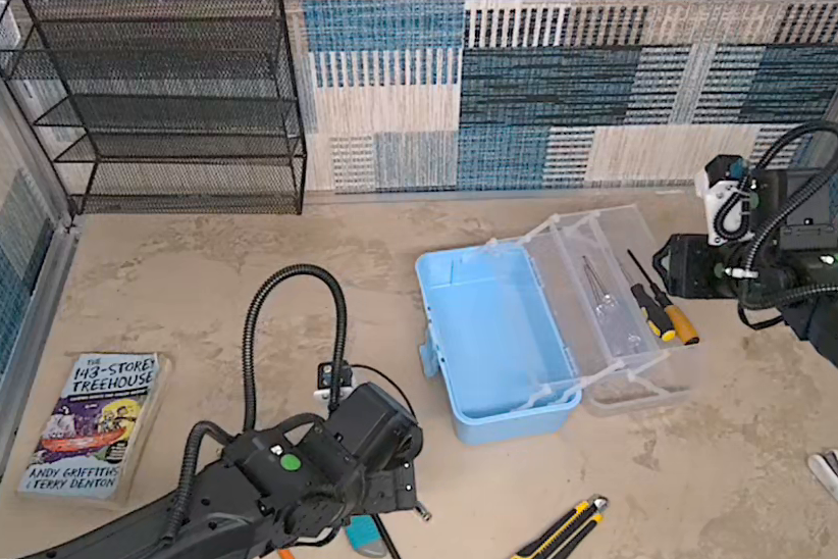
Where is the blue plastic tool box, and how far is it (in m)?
(495, 337), 1.065 m
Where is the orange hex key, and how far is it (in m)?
(287, 557), 0.872 m
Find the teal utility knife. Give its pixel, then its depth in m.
(363, 535), 0.885 m
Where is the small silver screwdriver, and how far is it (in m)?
(605, 303), 0.951 m
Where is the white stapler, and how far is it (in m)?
(836, 469), 0.925 m
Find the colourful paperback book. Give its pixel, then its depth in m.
(88, 439), 0.947 m
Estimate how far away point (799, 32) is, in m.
1.062
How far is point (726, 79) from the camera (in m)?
1.124
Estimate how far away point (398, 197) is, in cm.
127.0
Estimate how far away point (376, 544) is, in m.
0.877
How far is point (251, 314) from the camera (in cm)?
68.4
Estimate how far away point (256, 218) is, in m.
1.216
